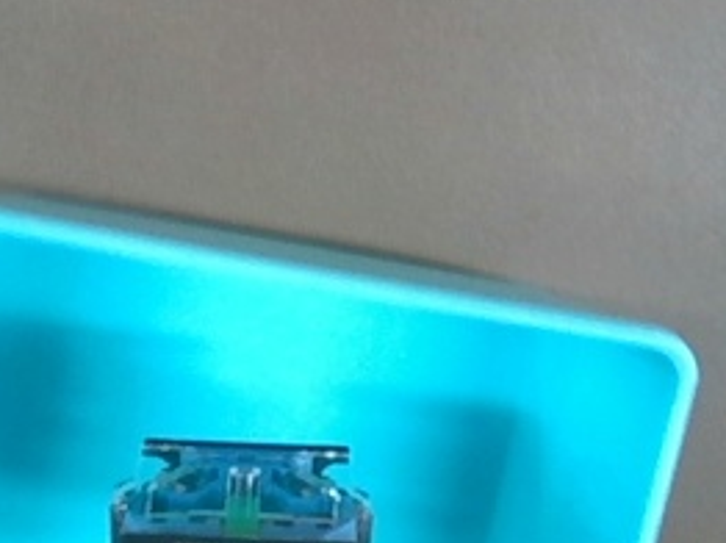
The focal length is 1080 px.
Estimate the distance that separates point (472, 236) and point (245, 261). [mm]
Straight line: 80 mm.

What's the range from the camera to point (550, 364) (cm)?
Roughly 25 cm.

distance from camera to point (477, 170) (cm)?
I'd say 24 cm.

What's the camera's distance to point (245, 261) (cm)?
It's roughly 18 cm from the lens.

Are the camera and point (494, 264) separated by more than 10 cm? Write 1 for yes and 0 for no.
1

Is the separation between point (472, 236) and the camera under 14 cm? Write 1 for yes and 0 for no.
0

